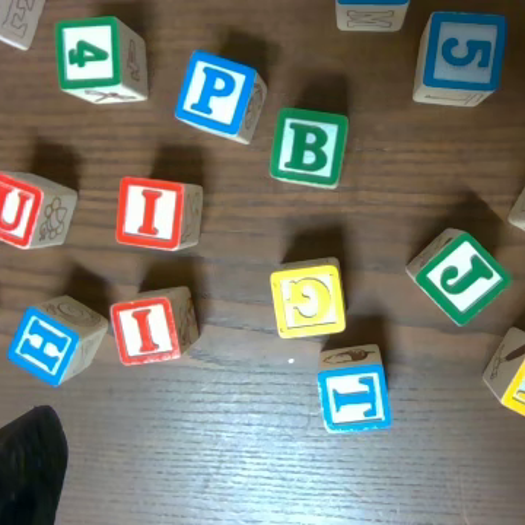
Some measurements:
In the gripper frame, what is the left/right and up/down move toward the green-edged cube at column 309, row 148, in centimeters?
Answer: 0.8 cm right and 3.1 cm up to line up with the green-edged cube at column 309, row 148.
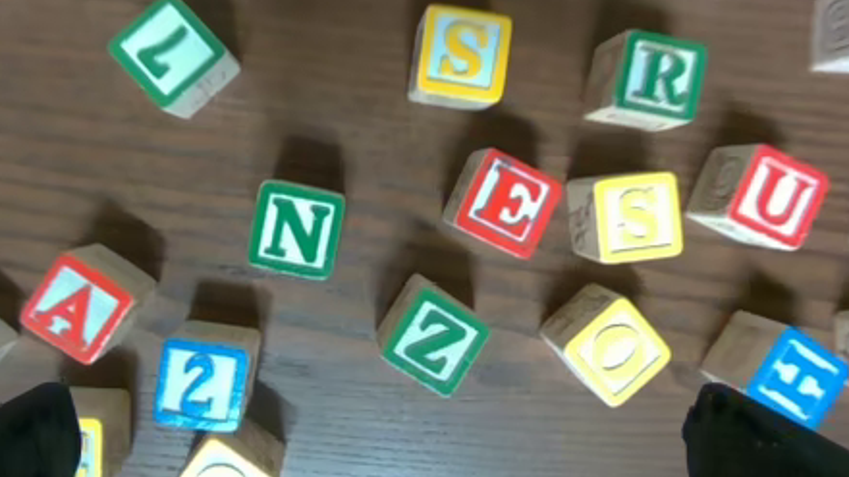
In the gripper frame, what is the left/right and up/down move toward the green-edged cube at column 168, row 51, in centimeters?
Answer: 7.0 cm left and 2.4 cm up to line up with the green-edged cube at column 168, row 51.
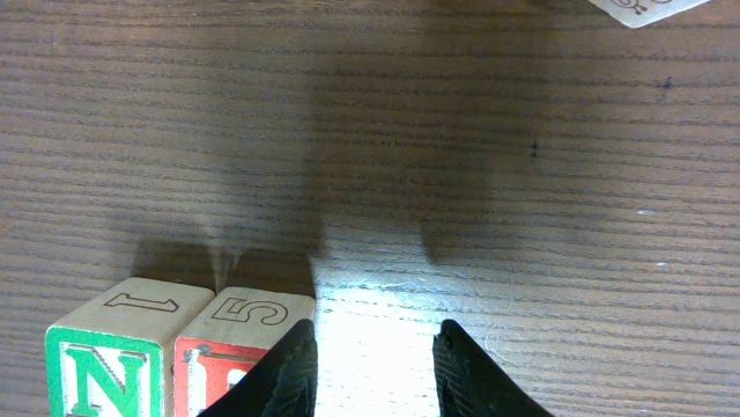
In the gripper frame, what is the left/right and up/down move toward the cube at column 111, row 339, in centimeters?
Answer: 6.3 cm left and 0.3 cm up to line up with the cube at column 111, row 339.
